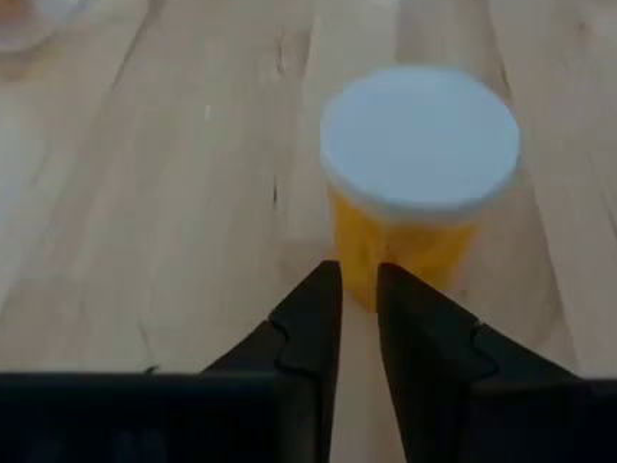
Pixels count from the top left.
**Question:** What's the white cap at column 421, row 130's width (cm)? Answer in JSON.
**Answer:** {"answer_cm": 4.5}

